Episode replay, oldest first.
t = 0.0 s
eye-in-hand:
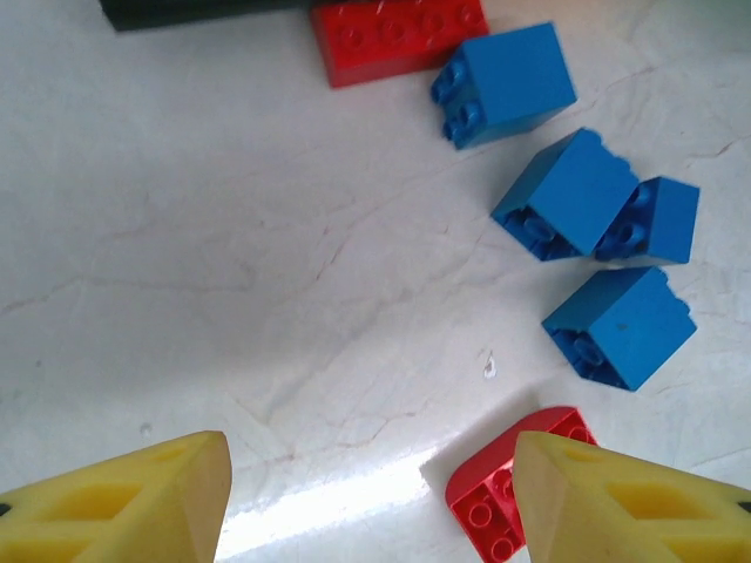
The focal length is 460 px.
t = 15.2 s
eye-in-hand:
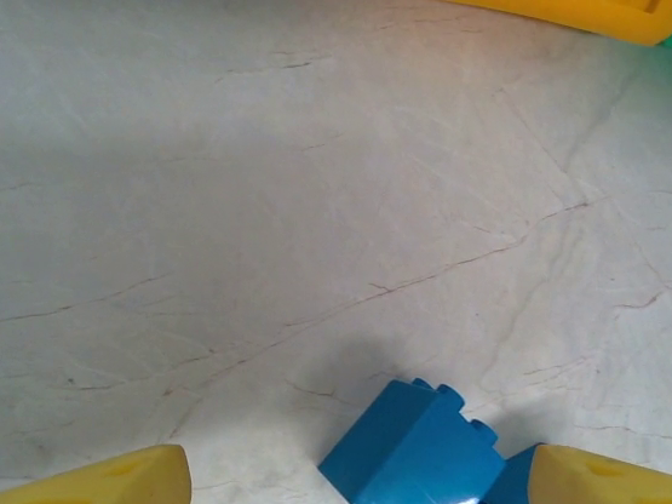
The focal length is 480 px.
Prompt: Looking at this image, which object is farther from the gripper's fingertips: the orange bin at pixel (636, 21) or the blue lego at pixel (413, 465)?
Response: the orange bin

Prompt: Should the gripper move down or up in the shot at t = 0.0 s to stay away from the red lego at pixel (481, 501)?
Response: up

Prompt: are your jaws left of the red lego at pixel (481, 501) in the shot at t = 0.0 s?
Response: yes

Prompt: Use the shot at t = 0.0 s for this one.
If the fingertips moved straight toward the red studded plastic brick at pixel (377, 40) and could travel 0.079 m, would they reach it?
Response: no

